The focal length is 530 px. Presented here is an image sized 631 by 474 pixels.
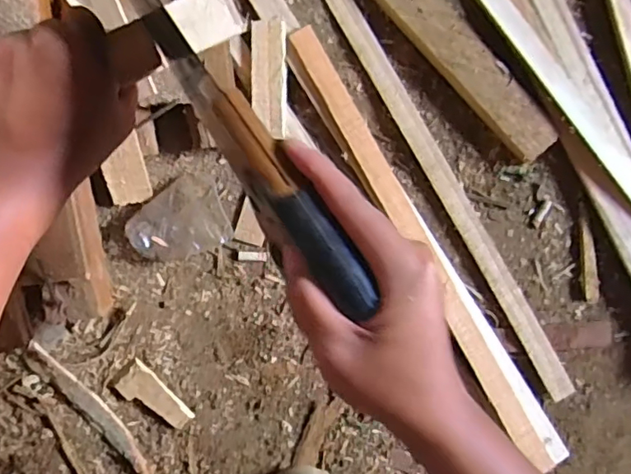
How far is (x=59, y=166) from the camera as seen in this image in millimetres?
350

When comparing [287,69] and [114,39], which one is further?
[287,69]

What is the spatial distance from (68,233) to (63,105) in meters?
0.17

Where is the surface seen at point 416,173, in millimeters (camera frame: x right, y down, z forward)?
(110, -69, 579)

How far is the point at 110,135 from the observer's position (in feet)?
1.28

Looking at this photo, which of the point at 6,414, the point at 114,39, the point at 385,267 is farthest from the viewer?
the point at 6,414

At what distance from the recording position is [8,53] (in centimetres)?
33.3

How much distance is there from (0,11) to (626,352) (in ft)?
2.27

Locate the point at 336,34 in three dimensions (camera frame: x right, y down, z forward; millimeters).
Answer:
(23, -218, 575)

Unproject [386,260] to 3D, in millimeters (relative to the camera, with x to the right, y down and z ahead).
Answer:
(36, 12, 271)

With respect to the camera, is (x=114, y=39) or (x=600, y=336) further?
(x=600, y=336)

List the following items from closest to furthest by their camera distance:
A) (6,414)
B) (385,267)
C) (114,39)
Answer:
(385,267) → (114,39) → (6,414)

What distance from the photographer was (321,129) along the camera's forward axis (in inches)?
22.21

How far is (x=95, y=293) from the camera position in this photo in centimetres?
51.0

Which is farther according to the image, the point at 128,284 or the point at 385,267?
the point at 128,284

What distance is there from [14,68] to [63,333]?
11.79 inches

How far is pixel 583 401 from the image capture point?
0.59 meters

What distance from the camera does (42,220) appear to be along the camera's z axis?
33.8cm

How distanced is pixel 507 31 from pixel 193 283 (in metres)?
0.42

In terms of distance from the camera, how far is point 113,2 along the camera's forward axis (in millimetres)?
479

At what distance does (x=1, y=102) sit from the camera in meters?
0.34

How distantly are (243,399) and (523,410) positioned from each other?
0.965 feet

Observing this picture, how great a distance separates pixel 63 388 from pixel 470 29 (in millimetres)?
555
